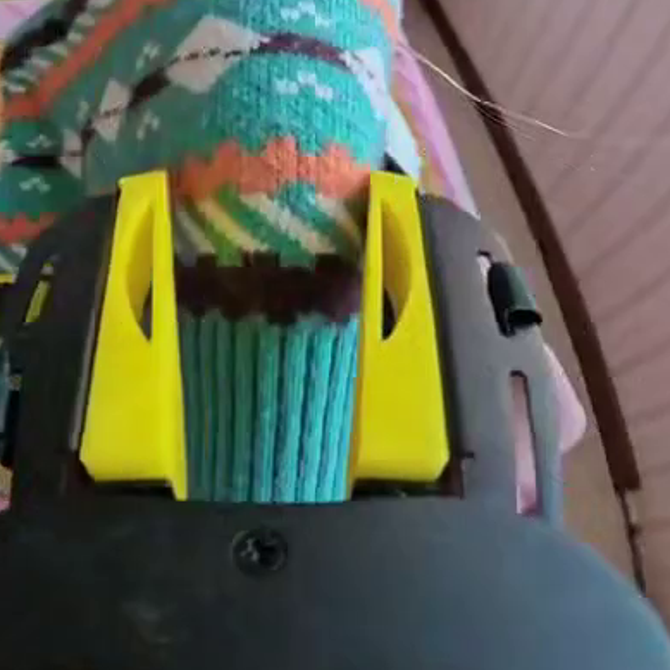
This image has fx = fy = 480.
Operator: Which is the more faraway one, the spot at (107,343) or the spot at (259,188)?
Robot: The spot at (259,188), I'd say.
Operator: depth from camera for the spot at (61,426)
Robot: Around 66 mm.
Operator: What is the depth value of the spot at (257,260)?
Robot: Somewhere near 109 mm.
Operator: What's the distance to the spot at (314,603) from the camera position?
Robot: 52 mm.
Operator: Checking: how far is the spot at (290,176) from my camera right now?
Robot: I'd say 105 mm.
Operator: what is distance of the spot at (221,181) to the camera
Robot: 106 mm from the camera.
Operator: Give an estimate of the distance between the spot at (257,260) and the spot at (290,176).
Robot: roughly 21 mm
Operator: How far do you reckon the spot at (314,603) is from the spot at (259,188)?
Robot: Somewhere around 84 mm.
